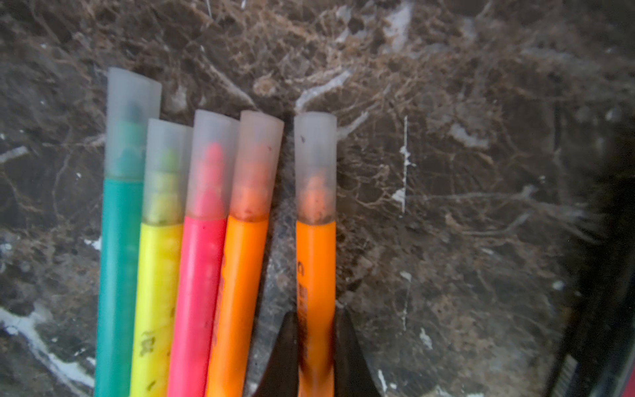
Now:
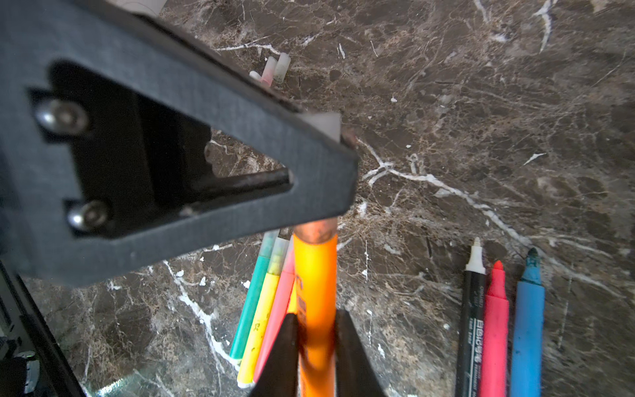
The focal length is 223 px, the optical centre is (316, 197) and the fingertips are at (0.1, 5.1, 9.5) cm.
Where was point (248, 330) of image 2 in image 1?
[130, 351]
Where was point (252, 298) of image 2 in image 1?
[118, 279]
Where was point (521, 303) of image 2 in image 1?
out of view
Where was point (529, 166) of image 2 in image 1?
out of view
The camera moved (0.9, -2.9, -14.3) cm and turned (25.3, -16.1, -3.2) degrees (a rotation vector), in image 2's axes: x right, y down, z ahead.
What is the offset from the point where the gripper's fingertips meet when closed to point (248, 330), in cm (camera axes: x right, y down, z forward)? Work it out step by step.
Same point in image 1: (130, 351)
Lens distortion: small
With the camera's turn undone = (130, 351) rotated by (-25.3, 16.1, 3.2) degrees = (145, 487)
Disparity in y = 487 - 330 = 157 px
Pixels from centre = 487 - 197 = 290 px
Depth = (focal length * move down - pixels from centre * move ahead) / disparity = (223 * (-2.9) - 290 * (-14.3)) / 157 = (-646.7 - (-4147)) / 157 = 3500.3 / 157 = 22.3 cm
Right of the camera: about -6.8 cm
Down from the camera: about 12.5 cm
Offset = (right, down, depth) - fingertips = (-6.8, 12.5, 22.3) - (0.1, 5.1, 9.5) = (-6.9, 7.4, 12.8) cm
Would the fingertips close on that exact spot? no
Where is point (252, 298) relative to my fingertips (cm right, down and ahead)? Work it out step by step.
Same point in image 1: (118, 279)
Lens distortion: small
With the camera's turn undone = (118, 279) rotated by (-25.3, 16.1, 3.2) degrees = (168, 375)
Disparity in x = 168 - 252 = -84 px
Pixels from centre = 168 - 316 = -148 px
Depth = (focal length * move right - pixels from centre * move ahead) / disparity = (223 * 0.9 - (-148) * (-14.3)) / (-84) = (200.7 - 2116.4) / (-84) = -1915.7 / (-84) = 22.8 cm
Right of the camera: about -6.6 cm
Down from the camera: about 9.7 cm
Offset = (right, down, depth) - fingertips = (-6.6, 9.7, 22.8) - (0.1, 5.1, 9.5) = (-6.7, 4.6, 13.3) cm
Would the fingertips close on that exact spot? no
